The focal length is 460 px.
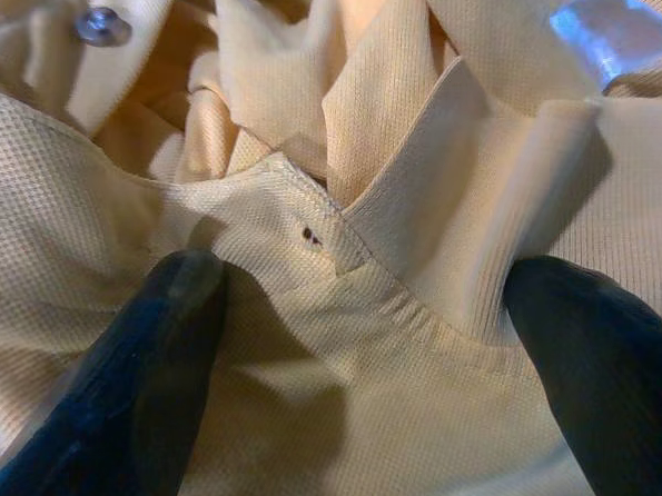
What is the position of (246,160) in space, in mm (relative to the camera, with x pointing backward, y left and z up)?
(-104, 19, 20)

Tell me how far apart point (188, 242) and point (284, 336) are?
0.03 m

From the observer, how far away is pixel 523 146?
0.10 metres

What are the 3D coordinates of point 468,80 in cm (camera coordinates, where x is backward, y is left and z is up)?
(-10.5, -3.3, 4.0)

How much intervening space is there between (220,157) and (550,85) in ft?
0.28

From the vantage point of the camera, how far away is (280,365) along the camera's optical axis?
0.326 feet

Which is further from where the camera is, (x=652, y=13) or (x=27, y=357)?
(x=652, y=13)

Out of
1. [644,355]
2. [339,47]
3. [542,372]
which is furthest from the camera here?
[339,47]

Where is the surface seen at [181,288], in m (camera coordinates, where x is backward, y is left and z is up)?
(-0.076, 0.025, -0.007)

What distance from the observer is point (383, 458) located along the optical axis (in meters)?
0.09

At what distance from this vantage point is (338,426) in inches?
3.76

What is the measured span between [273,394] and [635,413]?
65 mm

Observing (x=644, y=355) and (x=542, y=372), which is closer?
(x=644, y=355)

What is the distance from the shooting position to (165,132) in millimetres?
115

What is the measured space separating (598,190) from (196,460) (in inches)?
4.15

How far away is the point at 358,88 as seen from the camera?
0.314 ft

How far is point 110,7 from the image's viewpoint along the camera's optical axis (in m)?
0.11

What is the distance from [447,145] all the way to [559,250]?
35 millimetres

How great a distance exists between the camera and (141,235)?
0.10 metres

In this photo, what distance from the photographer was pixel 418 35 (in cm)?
10.2

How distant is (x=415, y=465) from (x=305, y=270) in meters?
0.05

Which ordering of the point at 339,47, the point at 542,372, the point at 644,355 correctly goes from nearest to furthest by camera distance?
the point at 644,355 → the point at 542,372 → the point at 339,47

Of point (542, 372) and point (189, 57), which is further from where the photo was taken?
point (189, 57)
